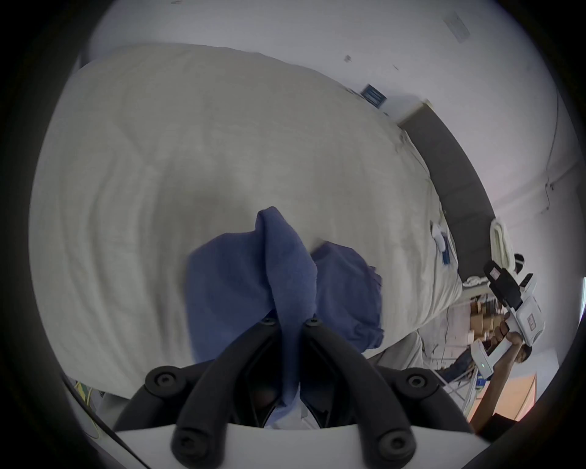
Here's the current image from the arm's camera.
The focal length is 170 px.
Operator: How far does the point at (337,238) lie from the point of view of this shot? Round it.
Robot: ~30 centimeters
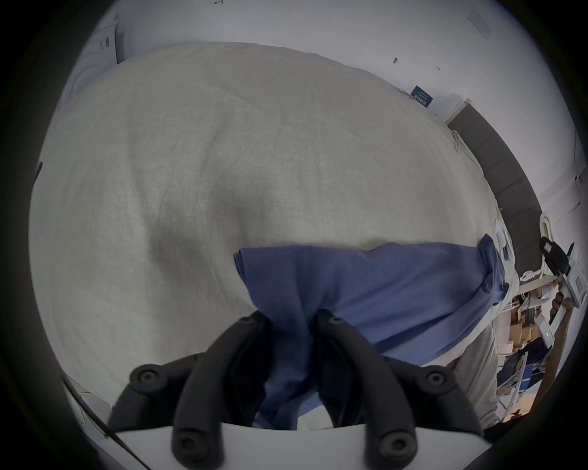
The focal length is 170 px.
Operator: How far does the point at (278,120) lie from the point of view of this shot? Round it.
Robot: ~19 centimeters
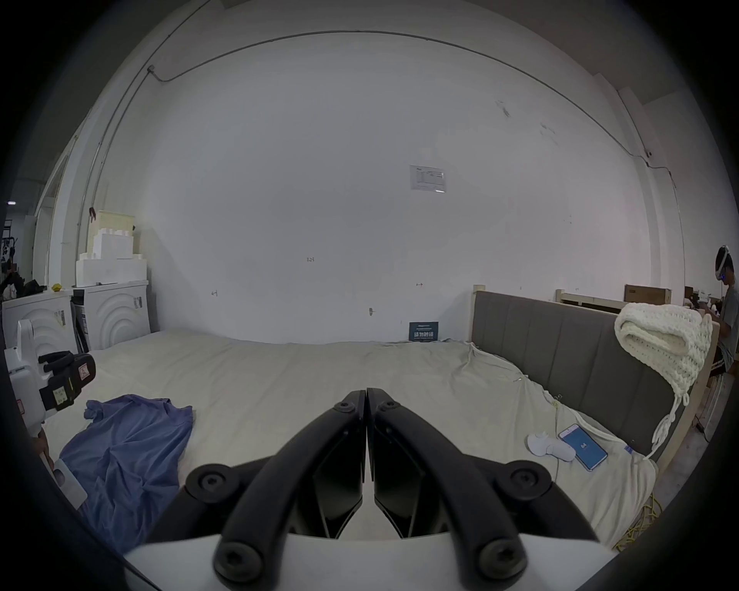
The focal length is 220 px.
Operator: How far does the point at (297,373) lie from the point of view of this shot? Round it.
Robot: ~76 centimeters
